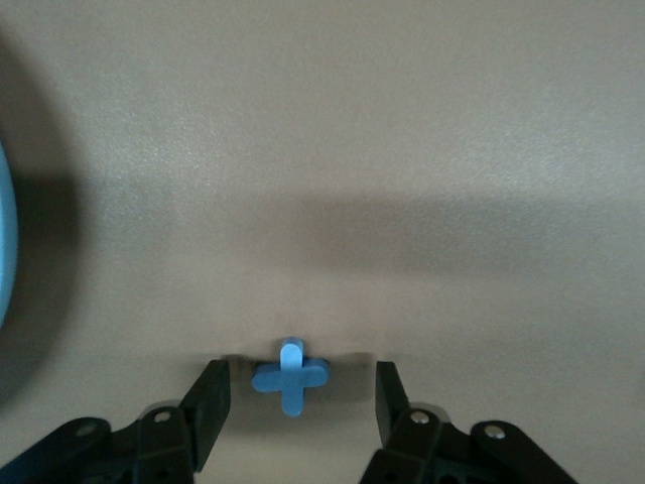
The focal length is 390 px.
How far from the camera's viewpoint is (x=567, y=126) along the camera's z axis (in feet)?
0.497

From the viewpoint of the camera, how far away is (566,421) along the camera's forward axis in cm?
16.9

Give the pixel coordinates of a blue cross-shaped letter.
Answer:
[290, 375]

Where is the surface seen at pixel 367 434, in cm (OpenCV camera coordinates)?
(1.8, 8.0, 16.6)

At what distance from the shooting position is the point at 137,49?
0.141m

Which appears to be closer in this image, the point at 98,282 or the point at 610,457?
the point at 98,282

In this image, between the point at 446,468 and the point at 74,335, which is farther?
the point at 74,335

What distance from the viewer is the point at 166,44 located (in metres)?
0.141

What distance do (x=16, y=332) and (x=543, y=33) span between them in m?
0.233

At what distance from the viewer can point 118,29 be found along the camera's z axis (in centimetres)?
14.0

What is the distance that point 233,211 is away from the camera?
15.0 cm

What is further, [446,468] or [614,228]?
[614,228]

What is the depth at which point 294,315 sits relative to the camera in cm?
15.7

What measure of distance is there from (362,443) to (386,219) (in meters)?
0.096

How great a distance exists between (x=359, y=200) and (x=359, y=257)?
0.074 feet

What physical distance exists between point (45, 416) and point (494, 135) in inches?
8.34

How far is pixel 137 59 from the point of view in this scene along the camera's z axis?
141mm

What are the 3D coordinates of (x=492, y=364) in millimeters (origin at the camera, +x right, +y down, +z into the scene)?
(70, 50, 164)
